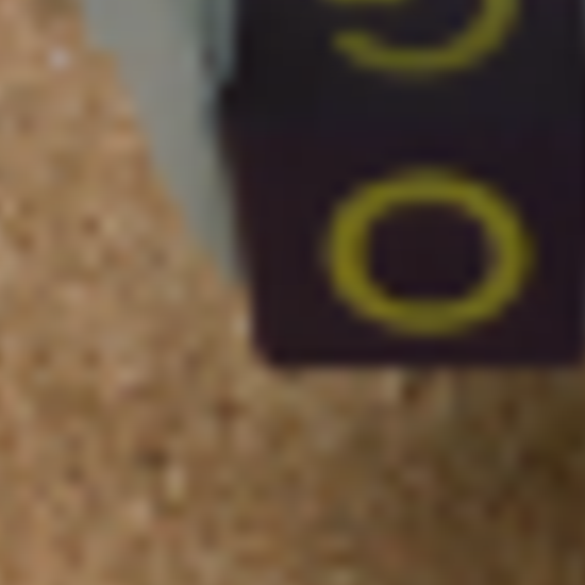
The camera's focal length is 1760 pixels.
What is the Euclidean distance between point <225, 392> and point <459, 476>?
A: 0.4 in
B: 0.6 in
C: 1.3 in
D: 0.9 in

C

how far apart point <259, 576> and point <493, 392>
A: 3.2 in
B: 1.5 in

B

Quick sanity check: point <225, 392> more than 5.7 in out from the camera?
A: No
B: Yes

B

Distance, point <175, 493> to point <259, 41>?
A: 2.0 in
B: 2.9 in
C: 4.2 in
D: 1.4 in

B

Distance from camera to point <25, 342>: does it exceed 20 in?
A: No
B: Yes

A

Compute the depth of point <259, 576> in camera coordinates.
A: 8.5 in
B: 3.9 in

A

